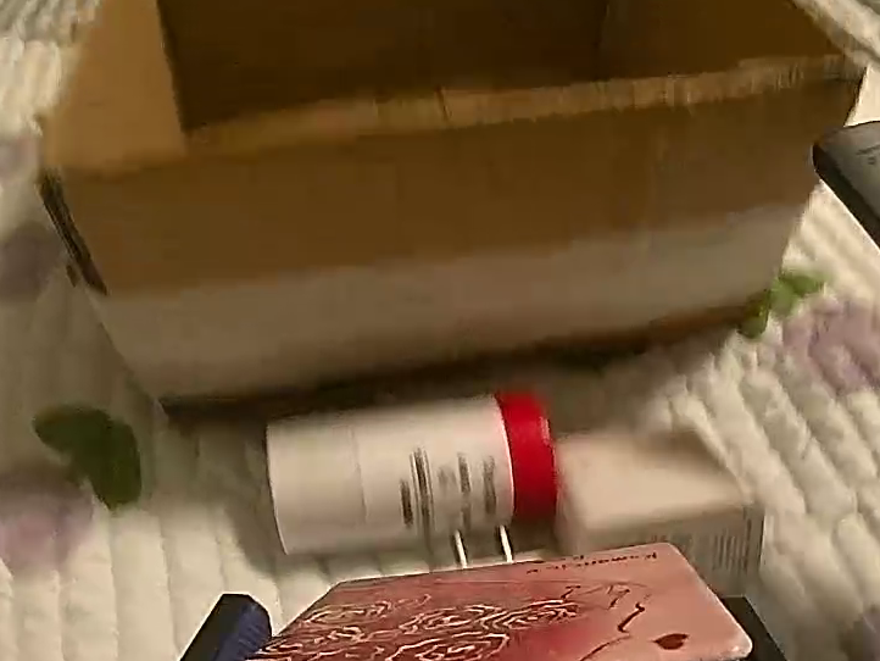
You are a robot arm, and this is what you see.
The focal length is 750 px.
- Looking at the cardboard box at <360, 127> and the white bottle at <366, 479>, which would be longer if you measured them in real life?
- the cardboard box
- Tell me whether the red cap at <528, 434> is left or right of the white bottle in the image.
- right
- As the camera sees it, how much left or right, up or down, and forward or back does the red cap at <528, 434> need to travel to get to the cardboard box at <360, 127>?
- 38 mm left, 67 mm up, 49 mm back
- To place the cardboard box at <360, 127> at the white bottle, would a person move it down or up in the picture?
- down
